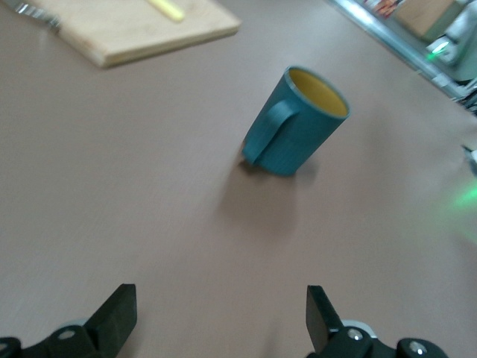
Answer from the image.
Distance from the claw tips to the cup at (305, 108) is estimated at 7.1 inches.
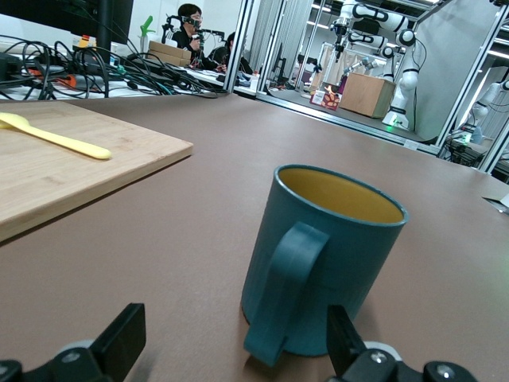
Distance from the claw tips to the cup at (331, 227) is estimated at 2.7 inches.
